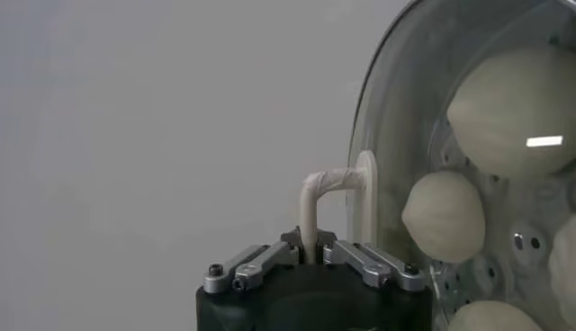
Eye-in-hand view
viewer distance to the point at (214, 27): 45.5 cm
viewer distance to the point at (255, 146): 47.6 cm
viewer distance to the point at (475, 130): 20.2 cm
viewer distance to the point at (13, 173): 42.2 cm
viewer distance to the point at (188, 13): 44.9 cm
